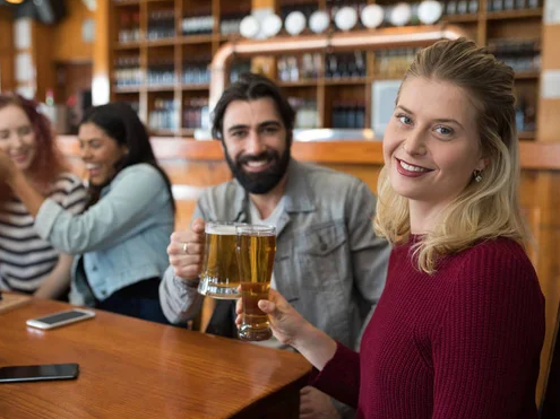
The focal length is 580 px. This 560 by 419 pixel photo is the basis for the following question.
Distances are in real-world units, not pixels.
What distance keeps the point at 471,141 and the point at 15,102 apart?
1901mm

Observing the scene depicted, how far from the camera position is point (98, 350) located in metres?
1.13

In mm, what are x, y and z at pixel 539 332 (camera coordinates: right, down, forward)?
(385, 183, 862)

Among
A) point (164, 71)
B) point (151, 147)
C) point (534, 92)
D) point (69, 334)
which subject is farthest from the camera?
point (164, 71)

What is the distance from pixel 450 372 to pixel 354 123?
16.6 ft

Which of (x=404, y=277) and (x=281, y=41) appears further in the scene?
(x=281, y=41)

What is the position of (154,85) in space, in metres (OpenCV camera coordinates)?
(-1.46, -1.45, 6.71)

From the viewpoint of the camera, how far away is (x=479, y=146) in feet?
3.17

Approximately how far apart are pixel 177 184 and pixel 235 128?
153cm

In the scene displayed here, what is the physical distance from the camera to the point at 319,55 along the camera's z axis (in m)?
5.80

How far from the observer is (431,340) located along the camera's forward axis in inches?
35.4

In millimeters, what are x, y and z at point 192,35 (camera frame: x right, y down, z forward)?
(-983, -1965, 6512)

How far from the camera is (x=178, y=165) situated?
3.13 metres

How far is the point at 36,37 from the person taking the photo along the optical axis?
24.8ft

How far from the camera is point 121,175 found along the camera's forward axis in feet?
6.29

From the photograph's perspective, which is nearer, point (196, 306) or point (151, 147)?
point (196, 306)

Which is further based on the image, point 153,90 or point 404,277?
point 153,90

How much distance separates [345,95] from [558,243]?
389cm

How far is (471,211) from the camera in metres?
0.96

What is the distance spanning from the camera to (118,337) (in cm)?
122

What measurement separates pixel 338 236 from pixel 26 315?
84cm

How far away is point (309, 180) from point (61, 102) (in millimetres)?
7033

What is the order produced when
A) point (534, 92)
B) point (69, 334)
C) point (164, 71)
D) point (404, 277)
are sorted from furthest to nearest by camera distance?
point (164, 71), point (534, 92), point (69, 334), point (404, 277)
